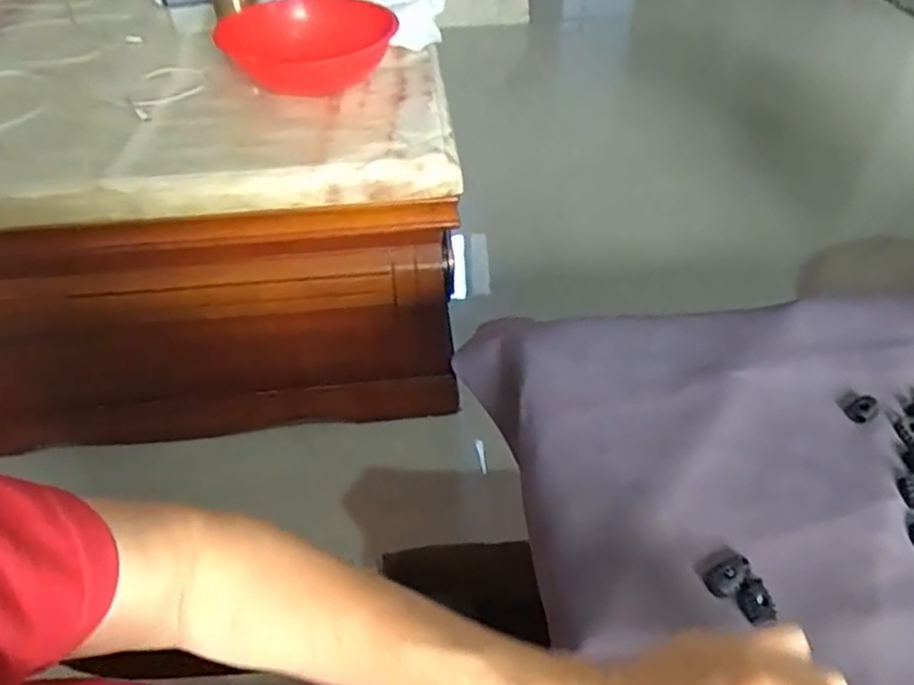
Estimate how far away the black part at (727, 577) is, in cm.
40.5
